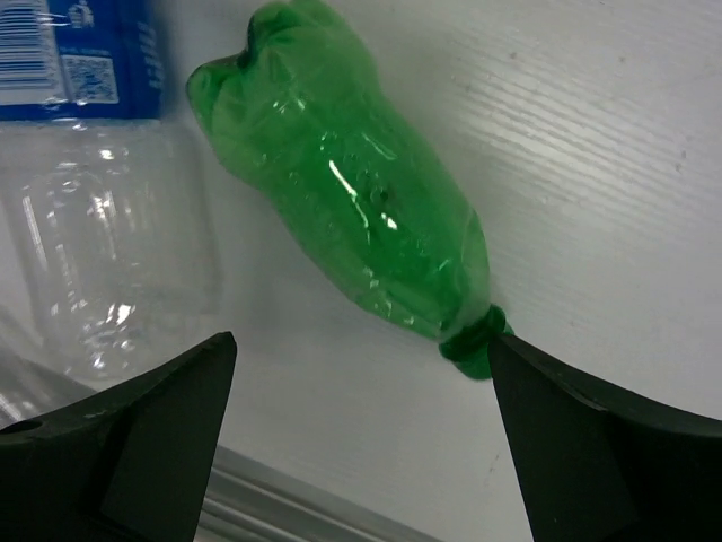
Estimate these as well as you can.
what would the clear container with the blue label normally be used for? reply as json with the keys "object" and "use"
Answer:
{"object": "plastic bottle", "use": "holding drinks"}
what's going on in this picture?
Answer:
a gripper's two dark fingers are reaching over a pale surface where a crumpled green plastic bottle lies next to a clear one with a blue label.
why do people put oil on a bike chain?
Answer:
it cuts down friction and helps stop the chain from rusting.
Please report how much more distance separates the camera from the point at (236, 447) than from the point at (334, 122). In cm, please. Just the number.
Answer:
11.4
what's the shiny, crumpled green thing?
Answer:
a squashed plastic bottle
